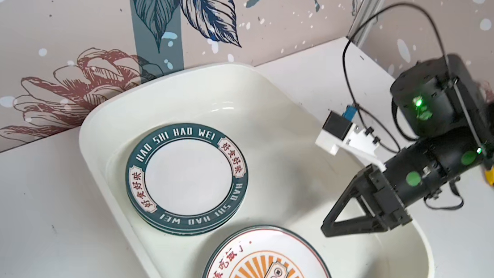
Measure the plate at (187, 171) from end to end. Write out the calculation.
True size ≈ 17.8 cm
Edge pixels: (126, 179), (247, 179)
Size in pixels = 247 - 126 = 121 px
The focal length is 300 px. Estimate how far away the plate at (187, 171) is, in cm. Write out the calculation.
Depth = focal length * true size / size in pixels = 300 * 17.8 / 121 = 44.1 cm
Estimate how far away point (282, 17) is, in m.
0.684
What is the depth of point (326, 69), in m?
0.765
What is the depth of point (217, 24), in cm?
57.9
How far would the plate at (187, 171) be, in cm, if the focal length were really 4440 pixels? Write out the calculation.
Depth = focal length * true size / size in pixels = 4440 * 17.8 / 121 = 653.2 cm
